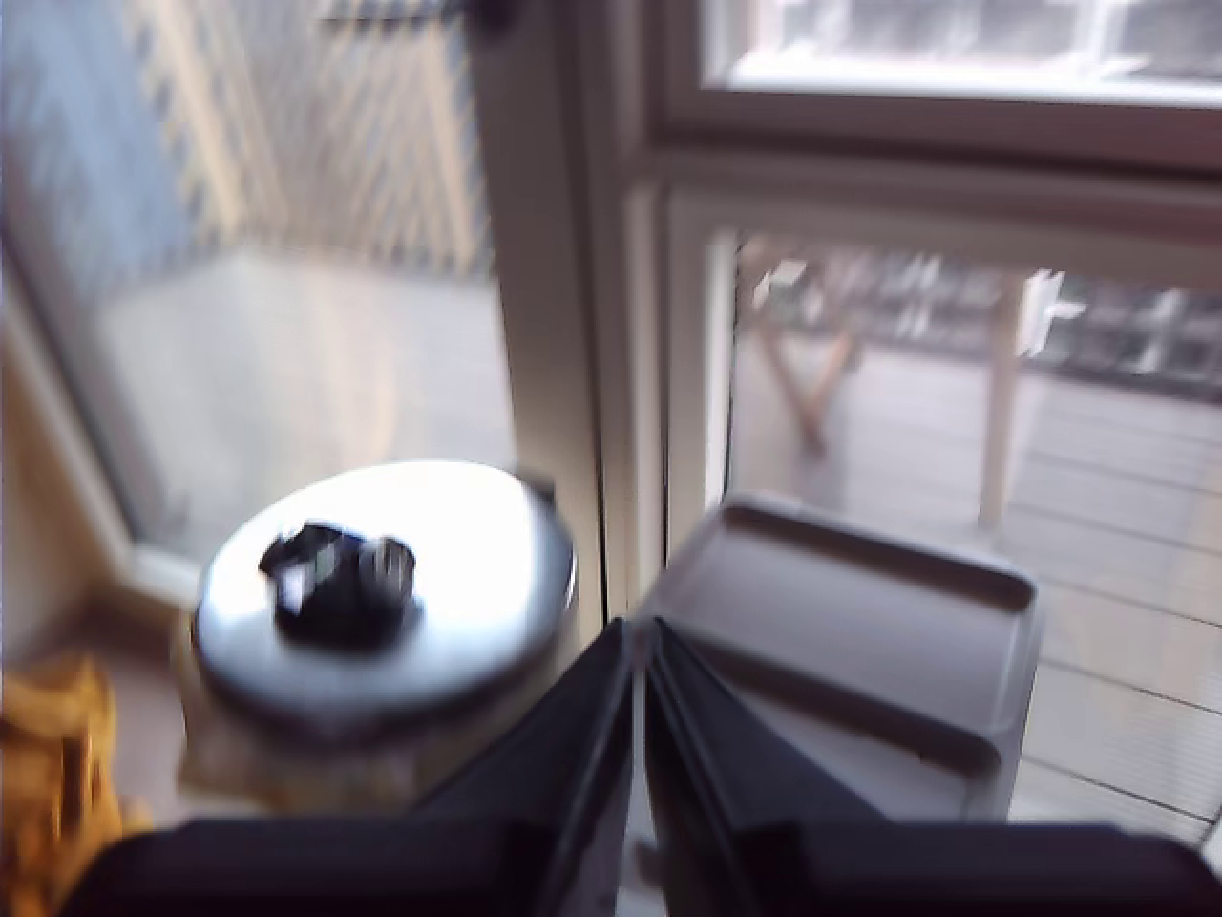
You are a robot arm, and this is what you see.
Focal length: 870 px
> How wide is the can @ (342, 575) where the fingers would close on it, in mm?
118 mm
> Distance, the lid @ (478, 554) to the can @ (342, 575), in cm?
12.0 cm
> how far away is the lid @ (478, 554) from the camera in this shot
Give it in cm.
72.0 cm
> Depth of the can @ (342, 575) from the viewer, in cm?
63.4 cm
